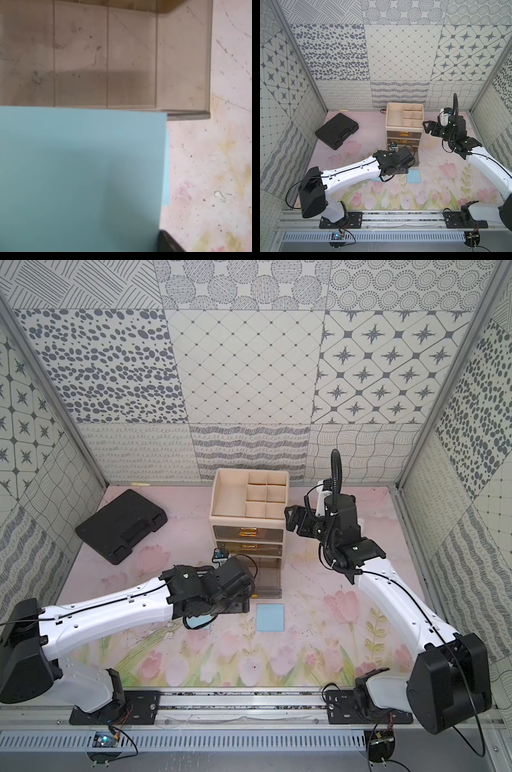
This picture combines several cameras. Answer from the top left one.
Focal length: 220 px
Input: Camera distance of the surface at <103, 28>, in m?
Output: The depth is 0.234 m.
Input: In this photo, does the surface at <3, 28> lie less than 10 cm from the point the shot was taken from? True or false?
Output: false
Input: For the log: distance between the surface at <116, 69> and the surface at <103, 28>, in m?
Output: Approximately 0.043 m.
